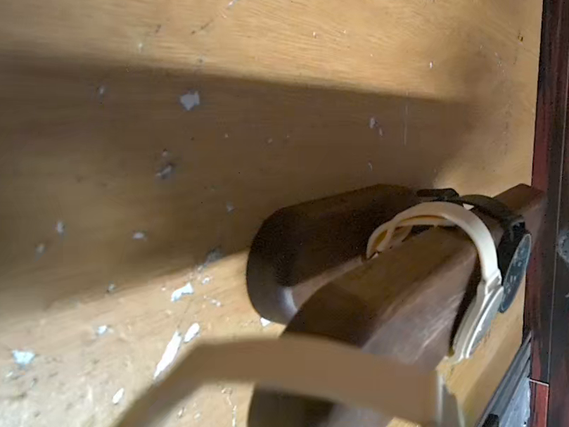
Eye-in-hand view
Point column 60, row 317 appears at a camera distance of 0.158 meters.
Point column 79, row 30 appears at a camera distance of 0.151 meters.
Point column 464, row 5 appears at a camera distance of 0.355 meters.
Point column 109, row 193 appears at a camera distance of 0.163 meters.
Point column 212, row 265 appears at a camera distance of 0.195 meters.
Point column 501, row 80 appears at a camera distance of 0.448 meters.
